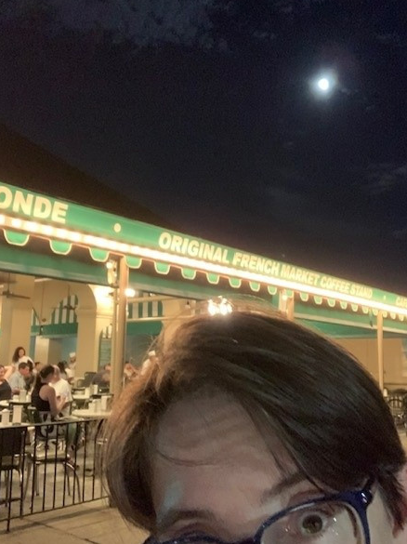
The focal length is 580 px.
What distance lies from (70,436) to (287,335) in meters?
7.50

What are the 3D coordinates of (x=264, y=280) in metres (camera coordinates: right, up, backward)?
(0.92, -0.13, -8.74)

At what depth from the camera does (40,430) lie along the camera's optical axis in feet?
25.7

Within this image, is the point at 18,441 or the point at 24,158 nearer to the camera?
the point at 18,441

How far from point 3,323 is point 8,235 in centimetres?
1283

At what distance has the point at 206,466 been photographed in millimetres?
1137

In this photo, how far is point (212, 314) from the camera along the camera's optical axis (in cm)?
139

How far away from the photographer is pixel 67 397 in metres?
9.08

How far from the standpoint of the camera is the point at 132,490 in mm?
1376

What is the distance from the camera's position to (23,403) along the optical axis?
32.1 ft

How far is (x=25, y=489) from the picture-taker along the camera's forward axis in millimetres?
7001

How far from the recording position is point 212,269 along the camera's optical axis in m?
7.95

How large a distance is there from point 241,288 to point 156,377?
9.23 m

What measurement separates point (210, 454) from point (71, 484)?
7.40 metres

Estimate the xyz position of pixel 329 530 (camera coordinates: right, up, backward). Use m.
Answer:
(0.22, -0.46, -1.03)

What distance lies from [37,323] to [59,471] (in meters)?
14.8

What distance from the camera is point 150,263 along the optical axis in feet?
29.4

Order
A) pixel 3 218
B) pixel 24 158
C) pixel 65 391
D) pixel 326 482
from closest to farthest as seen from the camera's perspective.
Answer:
pixel 326 482, pixel 3 218, pixel 65 391, pixel 24 158

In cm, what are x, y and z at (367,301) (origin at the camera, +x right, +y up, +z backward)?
(332, -60, -1174)

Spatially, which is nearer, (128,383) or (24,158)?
(128,383)

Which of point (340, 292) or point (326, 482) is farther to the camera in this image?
point (340, 292)

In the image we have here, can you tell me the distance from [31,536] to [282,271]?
535 centimetres

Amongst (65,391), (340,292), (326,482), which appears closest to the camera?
(326,482)
